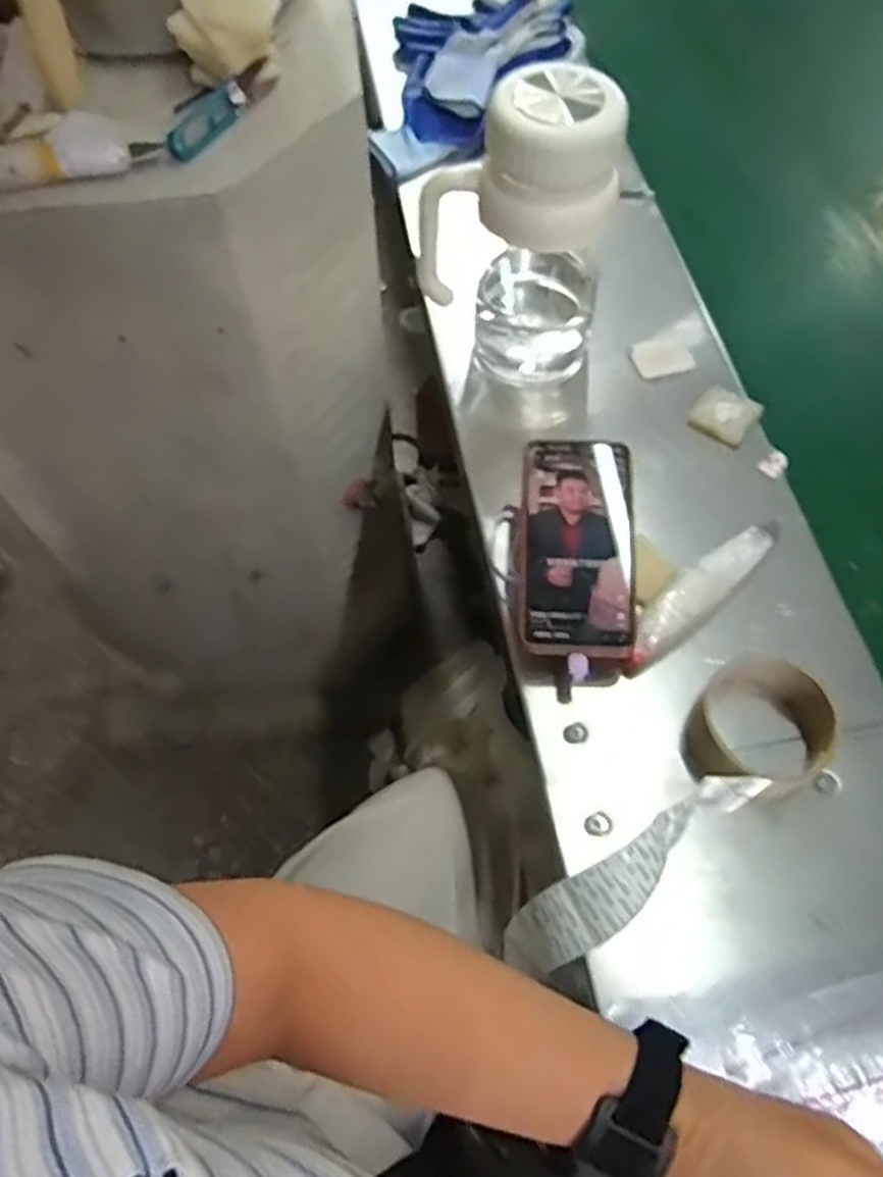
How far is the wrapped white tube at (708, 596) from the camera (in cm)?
55.4
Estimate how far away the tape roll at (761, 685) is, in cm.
50.7
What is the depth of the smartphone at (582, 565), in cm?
54.4
